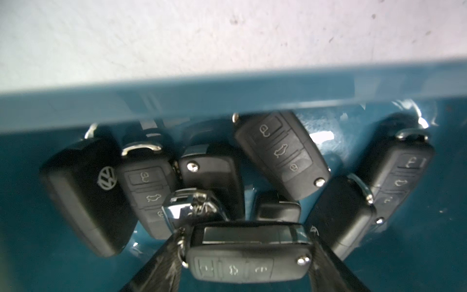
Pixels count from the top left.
Ignoring sideways offset, the black car key at column 273, row 138 is ahead of the fingertips along the gripper's axis by 1.0 centimetres.
Relative to where the gripper currently aims, the slim fob at column 78, row 177 lies 7.1 centimetres to the left and 4.4 centimetres up.
Laterally, the black car key at column 273, row 138 lies away from the gripper tips by 1.6 centimetres to the right.
In the camera picture, the vertical way to aim at the black car key at column 273, row 138 is up.
